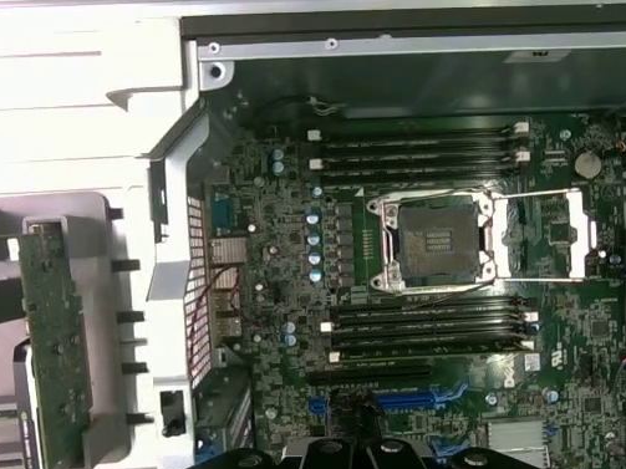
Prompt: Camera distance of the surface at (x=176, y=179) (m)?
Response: 0.225 metres

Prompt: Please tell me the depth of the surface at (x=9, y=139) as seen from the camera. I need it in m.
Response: 0.381 metres

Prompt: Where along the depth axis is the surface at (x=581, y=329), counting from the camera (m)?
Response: 0.355 metres

